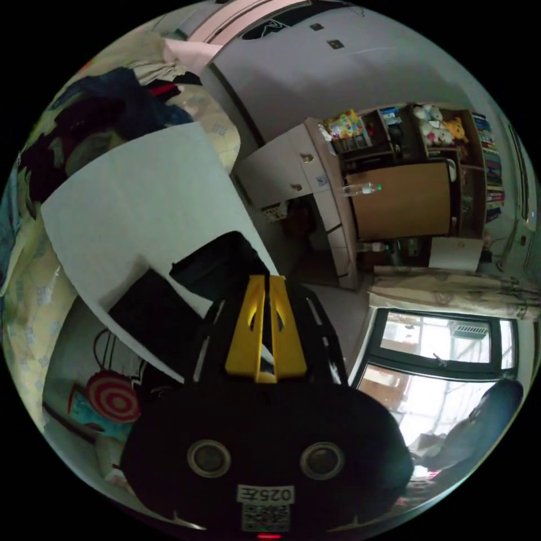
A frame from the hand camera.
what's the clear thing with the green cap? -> It's a clear plastic bottle.
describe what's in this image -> A fisheye wrist view of a cluttered bedroom, with a black gripper with yellow fingers in front of a pale flat panel, a bed with clothes on it, a desk with shelves and a window.
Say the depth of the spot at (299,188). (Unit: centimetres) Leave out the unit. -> 101.7
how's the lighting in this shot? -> The room is fairly dim, while the window is very bright.
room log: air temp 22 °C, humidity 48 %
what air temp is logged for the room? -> 22 °C
